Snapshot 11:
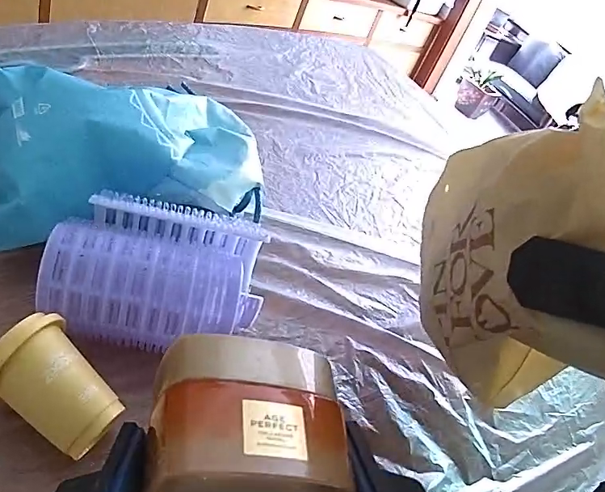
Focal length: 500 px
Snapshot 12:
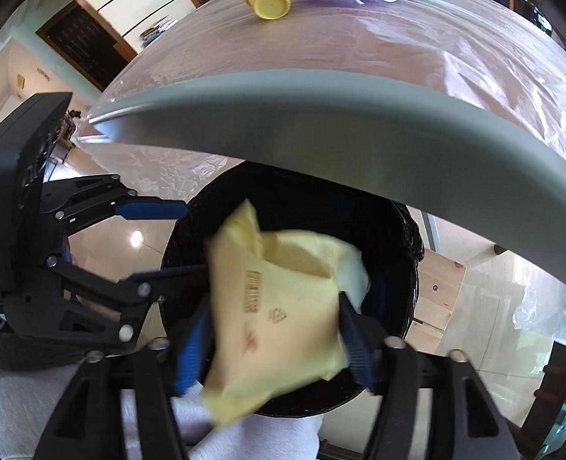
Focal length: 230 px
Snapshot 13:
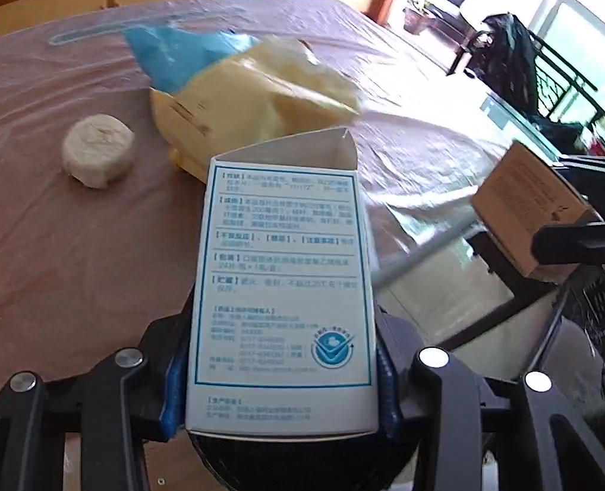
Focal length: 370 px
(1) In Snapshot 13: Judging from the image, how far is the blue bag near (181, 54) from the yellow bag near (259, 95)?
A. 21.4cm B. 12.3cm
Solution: B
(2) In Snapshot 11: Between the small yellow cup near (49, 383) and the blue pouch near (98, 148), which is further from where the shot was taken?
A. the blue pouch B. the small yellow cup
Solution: A
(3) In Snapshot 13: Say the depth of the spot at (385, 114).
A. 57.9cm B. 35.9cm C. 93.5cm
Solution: B
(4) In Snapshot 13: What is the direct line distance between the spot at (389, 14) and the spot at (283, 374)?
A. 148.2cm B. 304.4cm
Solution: B
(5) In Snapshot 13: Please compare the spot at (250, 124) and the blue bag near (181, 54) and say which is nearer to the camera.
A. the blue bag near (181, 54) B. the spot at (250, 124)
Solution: B
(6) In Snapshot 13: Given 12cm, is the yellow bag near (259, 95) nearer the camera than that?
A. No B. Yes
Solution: A
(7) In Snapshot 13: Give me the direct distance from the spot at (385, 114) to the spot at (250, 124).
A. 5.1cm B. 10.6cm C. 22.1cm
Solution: C
